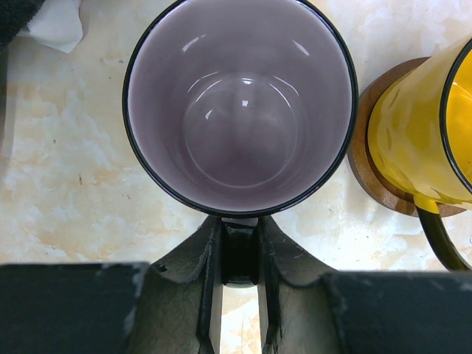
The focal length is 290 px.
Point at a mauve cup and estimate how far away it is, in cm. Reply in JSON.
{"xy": [240, 91], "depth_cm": 17.8}
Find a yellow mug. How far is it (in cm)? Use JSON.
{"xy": [420, 123], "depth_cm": 12.8}
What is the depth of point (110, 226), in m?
0.212
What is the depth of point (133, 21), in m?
0.206
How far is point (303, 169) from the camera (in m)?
0.133
